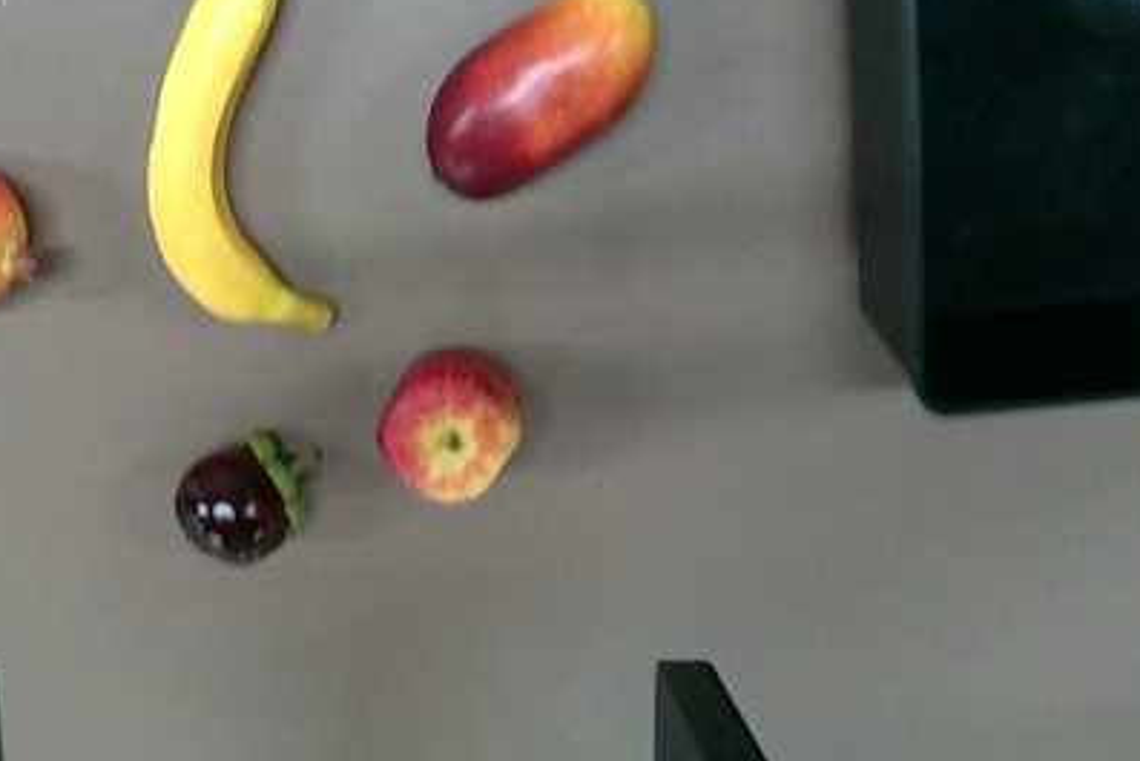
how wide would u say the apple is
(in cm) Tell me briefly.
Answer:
Roughly 6.5 cm.
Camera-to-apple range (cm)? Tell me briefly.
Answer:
Roughly 52.5 cm from the viewpoint.
